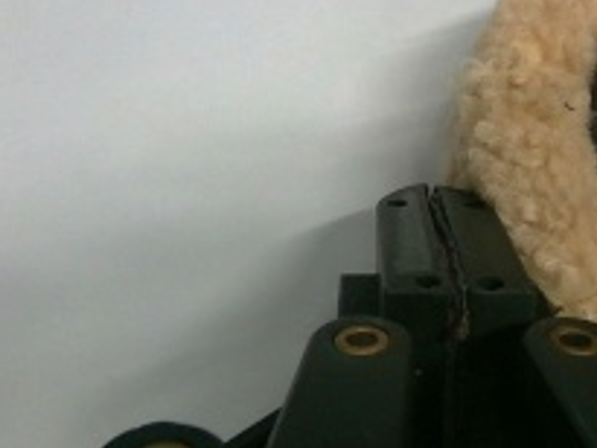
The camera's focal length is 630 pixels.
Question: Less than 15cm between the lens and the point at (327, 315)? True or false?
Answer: true

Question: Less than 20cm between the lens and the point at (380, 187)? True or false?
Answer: true

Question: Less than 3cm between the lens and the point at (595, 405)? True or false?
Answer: false

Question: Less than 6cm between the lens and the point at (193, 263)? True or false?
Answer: false

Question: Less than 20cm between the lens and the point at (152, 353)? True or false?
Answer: true

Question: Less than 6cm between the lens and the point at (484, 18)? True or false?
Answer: false

